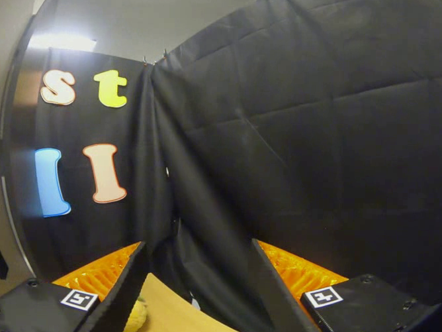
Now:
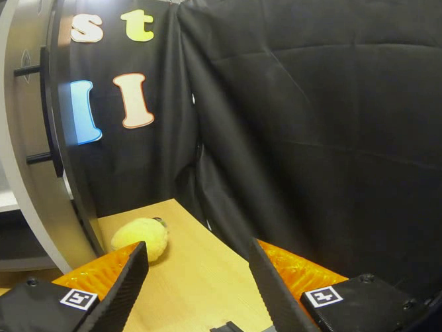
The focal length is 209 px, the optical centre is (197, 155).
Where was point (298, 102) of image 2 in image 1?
[277, 170]
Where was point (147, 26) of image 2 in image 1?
[120, 89]
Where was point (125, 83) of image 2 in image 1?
[95, 154]
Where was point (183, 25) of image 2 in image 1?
[157, 89]
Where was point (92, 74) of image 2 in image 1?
[61, 141]
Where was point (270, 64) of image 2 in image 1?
[245, 131]
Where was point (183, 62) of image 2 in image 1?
[156, 131]
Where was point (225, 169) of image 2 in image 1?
[204, 242]
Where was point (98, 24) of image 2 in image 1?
[70, 84]
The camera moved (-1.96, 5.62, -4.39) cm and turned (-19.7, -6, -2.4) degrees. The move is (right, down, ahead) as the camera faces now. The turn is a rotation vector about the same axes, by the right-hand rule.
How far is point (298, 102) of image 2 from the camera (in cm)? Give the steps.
Match in image 1: (277, 170)
Lens distortion: too large to triangulate
Estimated depth ≈ 61.8 cm
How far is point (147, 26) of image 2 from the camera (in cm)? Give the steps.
Match in image 1: (120, 89)
Lens distortion: too large to triangulate
Estimated depth ≈ 94.6 cm
